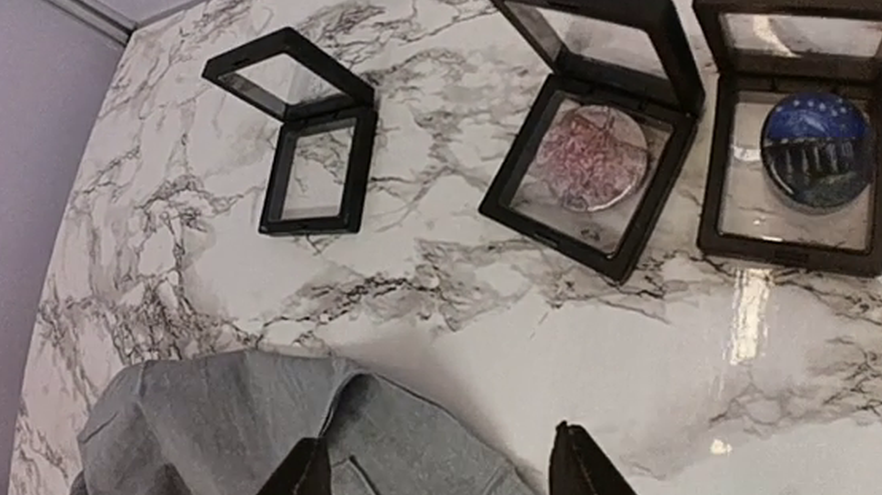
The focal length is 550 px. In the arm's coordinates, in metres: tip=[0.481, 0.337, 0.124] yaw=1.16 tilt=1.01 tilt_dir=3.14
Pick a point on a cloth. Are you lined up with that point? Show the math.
Cloth: at (183, 438)
Where the gripper would land if it went straight down: (596, 436)
Offset right in the image ≈ -0.205 m
Offset up in the image ≈ -0.007 m
Image right, in the arm's axes = (cos(yaw), sin(yaw)) = (cos(1.16), sin(1.16)) = (0.399, 0.917)
Image up, in the arm's axes = (-sin(yaw), cos(yaw)) = (-0.917, 0.399)
Move = offset right × image right + offset up × image up = -0.205 × (0.399, 0.917) + (-0.007) × (-0.917, 0.399) = (-0.075, -0.191) m
Target = tip + move = (0.481, 0.337) + (-0.075, -0.191) = (0.406, 0.146) m
Length of the move = √((-0.075)² + (-0.191)²) = 0.205 m
Lined up (within 0.02 m)? 0.205 ≥ 0.02, so no
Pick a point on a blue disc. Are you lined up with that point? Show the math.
Blue disc: at (817, 136)
Where the gripper would land if it went straight down: (596, 436)
Offset right in the image ≈ 0.099 m
Offset up in the image ≈ 0.089 m
Image right, in the arm's axes = (cos(yaw), sin(yaw)) = (cos(1.16), sin(1.16)) = (0.399, 0.917)
Image up, in the arm's axes = (-sin(yaw), cos(yaw)) = (-0.917, 0.399)
Move = offset right × image right + offset up × image up = 0.099 × (0.399, 0.917) + 0.089 × (-0.917, 0.399) = (-0.042, 0.126) m
Target = tip + move = (0.481, 0.337) + (-0.042, 0.126) = (0.439, 0.463) m
Length of the move = √((-0.042)² + 0.126²) = 0.133 m
Lined up (within 0.02 m)? 0.133 ≥ 0.02, so no
